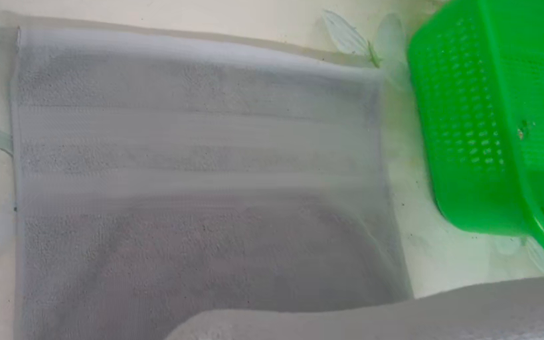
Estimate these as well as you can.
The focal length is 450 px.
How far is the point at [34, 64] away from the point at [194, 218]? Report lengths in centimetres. roughly 15.4cm
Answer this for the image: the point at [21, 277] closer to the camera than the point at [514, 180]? yes
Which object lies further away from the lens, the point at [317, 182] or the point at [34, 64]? the point at [317, 182]
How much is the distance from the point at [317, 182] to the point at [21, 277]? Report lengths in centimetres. roughly 25.3cm
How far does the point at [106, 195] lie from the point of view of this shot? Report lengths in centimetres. roughly 29.4cm
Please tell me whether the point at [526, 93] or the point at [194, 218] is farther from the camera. the point at [526, 93]
